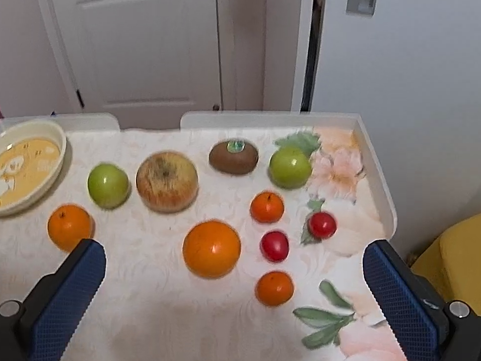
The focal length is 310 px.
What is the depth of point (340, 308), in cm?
26.9
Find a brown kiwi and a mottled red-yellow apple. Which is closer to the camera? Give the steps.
Brown kiwi: at (233, 156), depth ≈ 38.7 cm
Mottled red-yellow apple: at (166, 181), depth ≈ 33.0 cm
Comparison: 33.0 < 38.7
Closer: mottled red-yellow apple
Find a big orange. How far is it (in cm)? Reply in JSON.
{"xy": [211, 248], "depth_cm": 27.6}
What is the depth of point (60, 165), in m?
0.387
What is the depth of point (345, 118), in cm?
43.5
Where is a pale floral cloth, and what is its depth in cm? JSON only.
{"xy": [182, 339], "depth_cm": 25.3}
